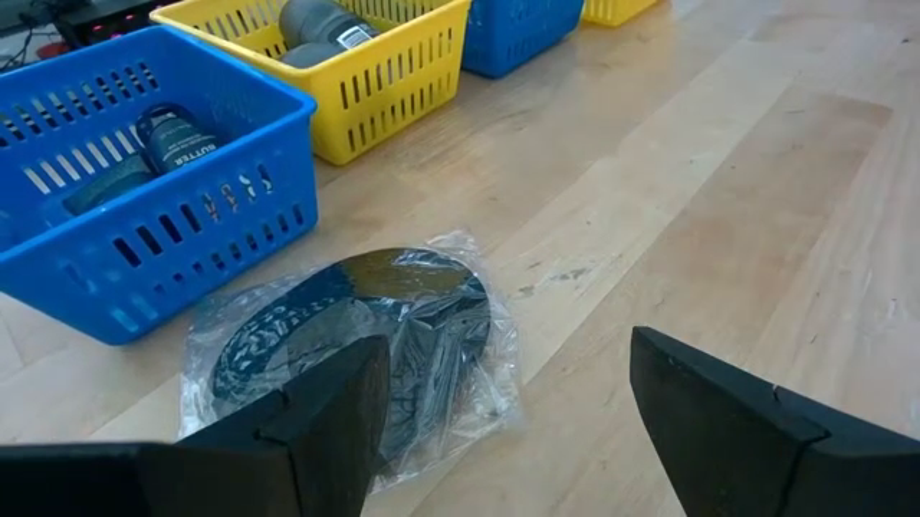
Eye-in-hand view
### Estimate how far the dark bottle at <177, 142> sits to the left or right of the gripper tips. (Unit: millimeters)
146 millimeters to the left or so.

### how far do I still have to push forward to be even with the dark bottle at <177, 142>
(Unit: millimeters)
128 millimeters from the fingertips.

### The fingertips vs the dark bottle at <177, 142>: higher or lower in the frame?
The fingertips are lower in the frame.

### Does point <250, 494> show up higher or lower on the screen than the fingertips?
In the frame, point <250, 494> appears lower than the fingertips.

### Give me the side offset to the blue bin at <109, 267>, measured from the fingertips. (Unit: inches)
4.8 inches to the left.

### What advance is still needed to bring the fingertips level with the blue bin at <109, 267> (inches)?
1.6 inches ahead.

